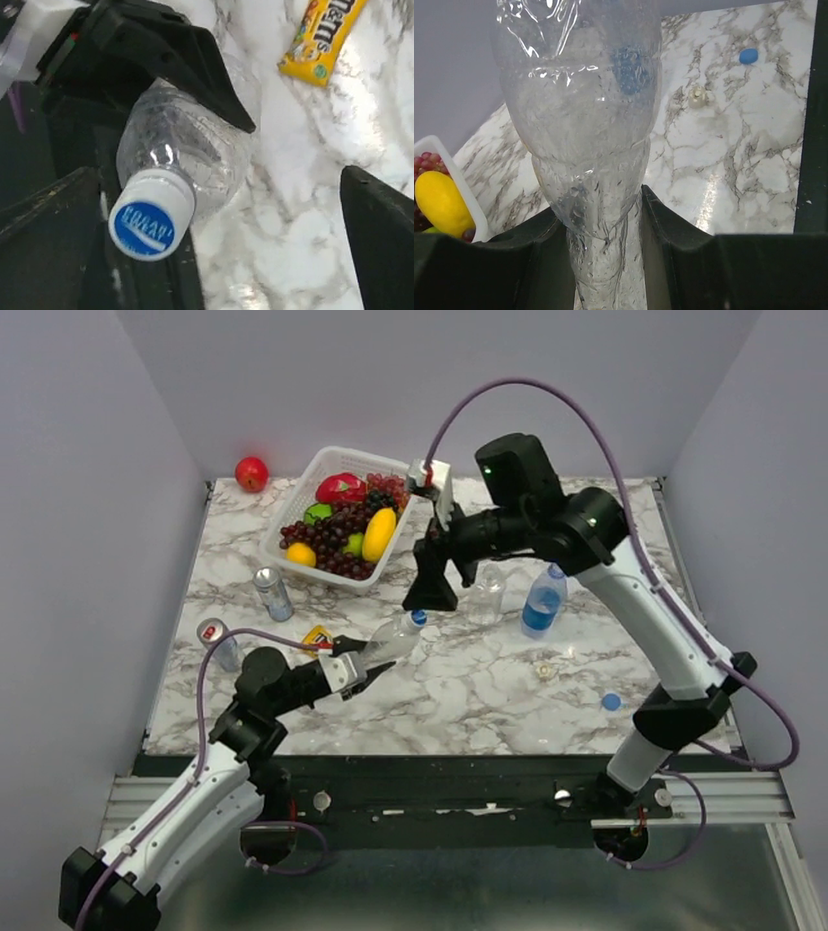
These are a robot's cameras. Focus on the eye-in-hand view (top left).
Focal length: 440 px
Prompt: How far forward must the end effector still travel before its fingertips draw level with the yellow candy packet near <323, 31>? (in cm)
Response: approx. 31.0 centimeters

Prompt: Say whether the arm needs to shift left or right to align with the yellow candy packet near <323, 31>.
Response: right

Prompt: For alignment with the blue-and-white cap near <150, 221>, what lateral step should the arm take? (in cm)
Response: 2.7 centimeters left

